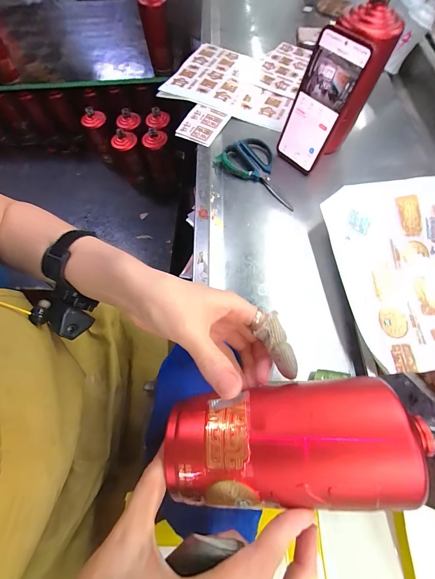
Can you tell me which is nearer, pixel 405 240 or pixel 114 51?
pixel 405 240

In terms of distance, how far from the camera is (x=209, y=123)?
19.50 inches

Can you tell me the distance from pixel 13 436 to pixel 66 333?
0.133m

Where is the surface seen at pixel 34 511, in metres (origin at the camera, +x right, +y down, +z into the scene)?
(-0.114, 0.138, 0.162)

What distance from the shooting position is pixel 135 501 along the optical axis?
172 mm

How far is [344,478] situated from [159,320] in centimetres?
16.4

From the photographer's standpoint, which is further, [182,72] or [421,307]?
[182,72]

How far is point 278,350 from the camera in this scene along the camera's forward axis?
22.7cm

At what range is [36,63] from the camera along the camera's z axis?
36.57 inches

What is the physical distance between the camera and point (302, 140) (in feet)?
1.403

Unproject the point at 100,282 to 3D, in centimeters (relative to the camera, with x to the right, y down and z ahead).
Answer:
(-10.7, -0.7, 23.7)

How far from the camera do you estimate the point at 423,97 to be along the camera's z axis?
1.967 feet

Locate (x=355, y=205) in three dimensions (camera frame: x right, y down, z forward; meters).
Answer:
(0.202, -0.123, 0.382)

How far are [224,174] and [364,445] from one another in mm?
420

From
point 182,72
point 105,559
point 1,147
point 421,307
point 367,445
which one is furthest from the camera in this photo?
point 1,147

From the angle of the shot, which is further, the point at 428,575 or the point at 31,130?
the point at 31,130

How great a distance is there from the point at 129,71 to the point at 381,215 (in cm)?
115.2

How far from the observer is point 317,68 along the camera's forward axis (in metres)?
0.367

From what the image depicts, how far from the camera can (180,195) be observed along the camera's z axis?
97.3 centimetres

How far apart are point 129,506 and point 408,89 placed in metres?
0.904

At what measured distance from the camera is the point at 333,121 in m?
0.384

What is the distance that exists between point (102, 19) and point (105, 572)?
1.606 m

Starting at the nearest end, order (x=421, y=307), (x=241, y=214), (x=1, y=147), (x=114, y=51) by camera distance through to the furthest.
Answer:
(x=421, y=307) → (x=241, y=214) → (x=114, y=51) → (x=1, y=147)
